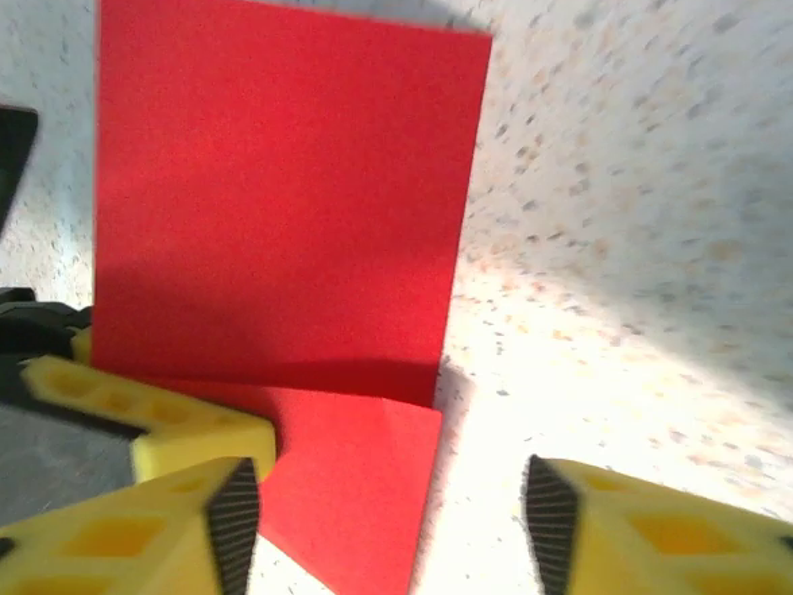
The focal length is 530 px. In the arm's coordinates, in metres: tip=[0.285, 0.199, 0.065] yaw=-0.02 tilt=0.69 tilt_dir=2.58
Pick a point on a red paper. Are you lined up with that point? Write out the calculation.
Red paper: at (285, 147)
Where the gripper would land if lowered straight down: (519, 392)
Offset right in the image ≈ -0.049 m
Offset up in the image ≈ 0.064 m
Image right, in the arm's axes = (cos(yaw), sin(yaw)) = (cos(-0.02), sin(-0.02)) = (1.000, -0.020)
Image up, in the arm's axes = (-sin(yaw), cos(yaw)) = (0.020, 1.000)
Move = offset right × image right + offset up × image up = -0.049 × (1.000, -0.020) + 0.064 × (0.020, 1.000) = (-0.048, 0.065) m
New position = tip + move = (0.285, 0.199) + (-0.048, 0.065) = (0.237, 0.264) m
Length of the move = √((-0.048)² + 0.065²) = 0.081 m
Lined up (within 0.02 m)? 0.081 ≥ 0.02, so no
